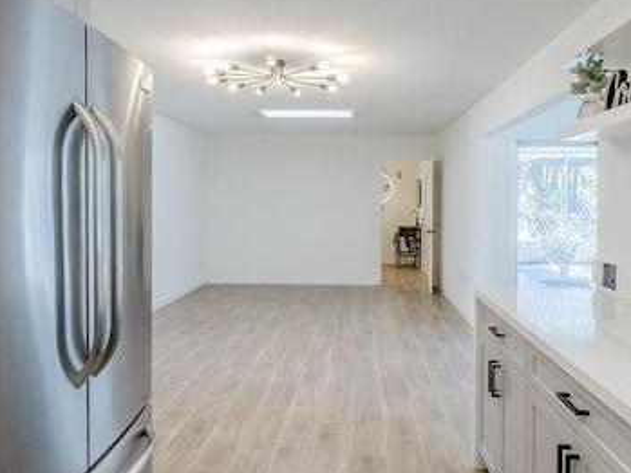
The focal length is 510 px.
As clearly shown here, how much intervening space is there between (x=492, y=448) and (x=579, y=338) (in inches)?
37.5

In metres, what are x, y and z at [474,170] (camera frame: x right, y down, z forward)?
(1.79, -0.75, 5.56)

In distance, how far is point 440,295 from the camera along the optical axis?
764cm

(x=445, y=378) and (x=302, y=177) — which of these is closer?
(x=445, y=378)

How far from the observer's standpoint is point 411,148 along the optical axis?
27.1 feet

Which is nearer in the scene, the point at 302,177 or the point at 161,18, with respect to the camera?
the point at 161,18

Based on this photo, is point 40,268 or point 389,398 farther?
point 389,398

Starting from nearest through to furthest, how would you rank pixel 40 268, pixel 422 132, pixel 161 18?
pixel 40 268, pixel 161 18, pixel 422 132

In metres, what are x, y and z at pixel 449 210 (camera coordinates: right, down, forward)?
(1.98, -0.40, 7.36)

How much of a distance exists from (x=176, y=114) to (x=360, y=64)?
339 centimetres

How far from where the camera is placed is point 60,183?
975 millimetres

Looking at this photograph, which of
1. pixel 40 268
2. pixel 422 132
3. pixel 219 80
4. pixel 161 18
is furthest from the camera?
pixel 422 132

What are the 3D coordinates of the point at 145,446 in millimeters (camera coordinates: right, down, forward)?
(-446, 553, 1423)

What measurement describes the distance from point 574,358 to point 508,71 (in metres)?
3.12

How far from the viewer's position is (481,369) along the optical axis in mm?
2597

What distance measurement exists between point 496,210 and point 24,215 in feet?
16.1

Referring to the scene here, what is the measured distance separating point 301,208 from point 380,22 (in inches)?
220

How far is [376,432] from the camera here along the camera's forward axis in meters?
3.11

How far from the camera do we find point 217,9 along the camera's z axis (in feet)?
9.08

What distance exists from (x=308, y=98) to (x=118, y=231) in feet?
14.2

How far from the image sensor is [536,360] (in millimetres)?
1807

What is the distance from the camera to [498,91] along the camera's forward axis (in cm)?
453

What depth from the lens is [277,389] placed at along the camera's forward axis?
3835mm
